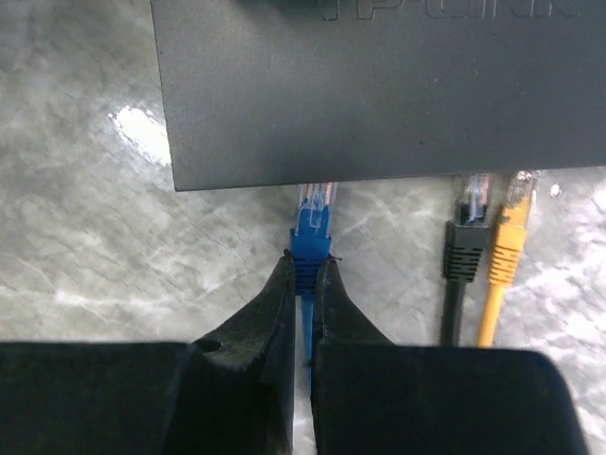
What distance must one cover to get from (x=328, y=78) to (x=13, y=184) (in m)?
0.110

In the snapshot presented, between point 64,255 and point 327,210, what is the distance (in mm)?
93

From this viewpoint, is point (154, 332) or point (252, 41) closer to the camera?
point (252, 41)

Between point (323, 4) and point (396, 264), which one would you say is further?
point (396, 264)

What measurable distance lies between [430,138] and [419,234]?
0.047 meters

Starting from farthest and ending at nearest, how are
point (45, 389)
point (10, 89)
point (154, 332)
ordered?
point (154, 332)
point (10, 89)
point (45, 389)

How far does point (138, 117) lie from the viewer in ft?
0.456

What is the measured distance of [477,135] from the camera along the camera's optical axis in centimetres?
12.1

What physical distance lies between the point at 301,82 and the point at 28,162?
3.76 inches

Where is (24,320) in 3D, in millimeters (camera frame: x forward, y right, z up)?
(157, -101, -33)

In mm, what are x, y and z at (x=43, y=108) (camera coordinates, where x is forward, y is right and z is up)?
(137, -83, 38)

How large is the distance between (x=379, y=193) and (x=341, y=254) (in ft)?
0.087

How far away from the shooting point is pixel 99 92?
136mm

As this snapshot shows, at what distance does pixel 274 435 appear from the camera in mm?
66

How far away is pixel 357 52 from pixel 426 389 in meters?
0.100

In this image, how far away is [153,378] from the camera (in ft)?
0.109

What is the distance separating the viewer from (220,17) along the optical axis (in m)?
0.108

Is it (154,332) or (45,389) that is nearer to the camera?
(45,389)

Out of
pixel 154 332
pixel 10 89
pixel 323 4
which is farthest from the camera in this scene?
pixel 154 332

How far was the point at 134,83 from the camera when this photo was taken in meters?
0.136

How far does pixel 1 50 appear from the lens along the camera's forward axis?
13.1 cm

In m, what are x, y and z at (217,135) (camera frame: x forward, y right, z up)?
(0.117, -0.024, 0.025)

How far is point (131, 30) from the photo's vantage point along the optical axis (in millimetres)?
131
